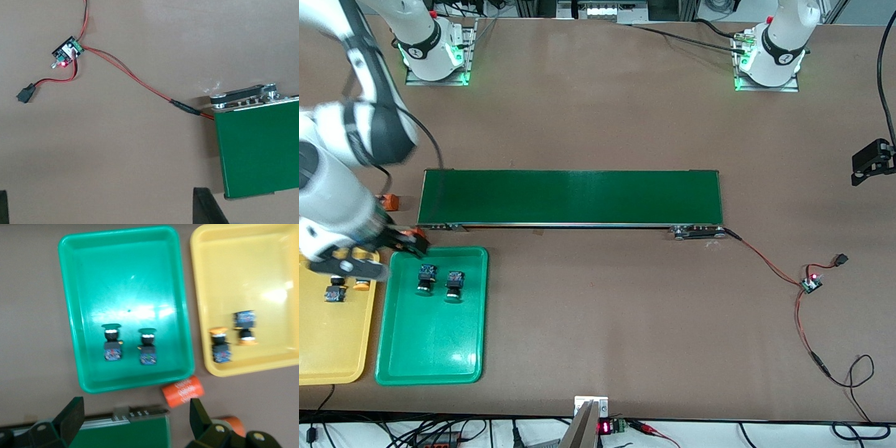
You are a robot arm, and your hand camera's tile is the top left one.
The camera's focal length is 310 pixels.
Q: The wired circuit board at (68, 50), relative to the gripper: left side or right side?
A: Left.
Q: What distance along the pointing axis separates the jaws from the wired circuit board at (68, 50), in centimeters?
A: Roughly 40.7cm.
